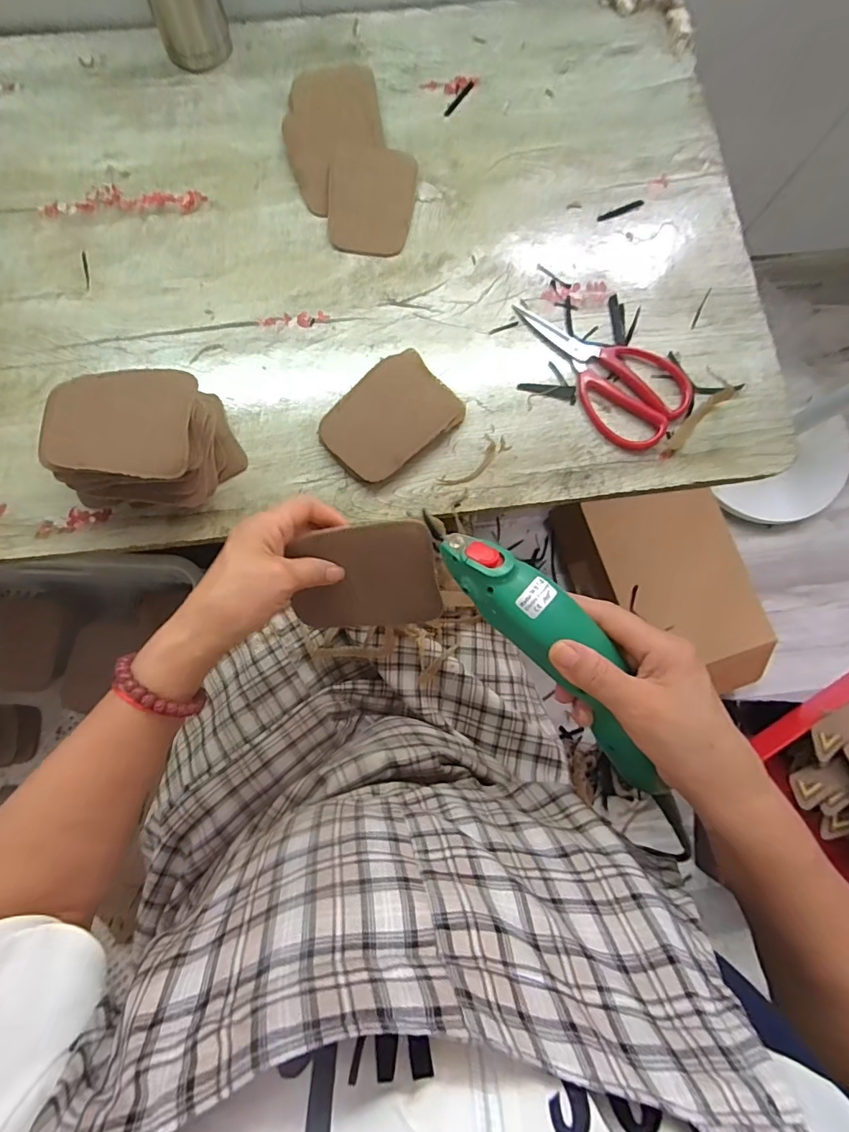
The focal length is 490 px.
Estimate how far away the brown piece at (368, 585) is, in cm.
35.8
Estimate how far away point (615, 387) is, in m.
0.475
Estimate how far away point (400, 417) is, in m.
0.452
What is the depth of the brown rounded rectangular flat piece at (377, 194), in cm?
51.0
